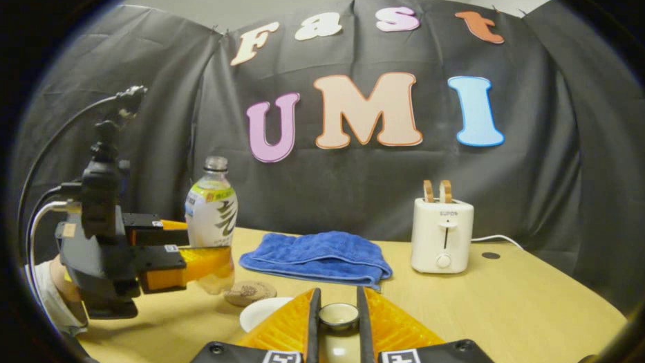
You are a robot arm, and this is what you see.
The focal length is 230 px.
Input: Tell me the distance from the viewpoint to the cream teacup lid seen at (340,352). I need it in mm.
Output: 81 mm
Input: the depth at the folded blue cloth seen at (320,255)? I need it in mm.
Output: 448 mm
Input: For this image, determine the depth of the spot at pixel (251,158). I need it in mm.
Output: 979 mm
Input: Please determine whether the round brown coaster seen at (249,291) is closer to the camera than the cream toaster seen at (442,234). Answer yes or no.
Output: yes
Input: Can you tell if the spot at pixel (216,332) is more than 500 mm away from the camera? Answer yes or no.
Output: no
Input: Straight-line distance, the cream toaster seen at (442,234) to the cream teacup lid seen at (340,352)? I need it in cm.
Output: 38.6 cm
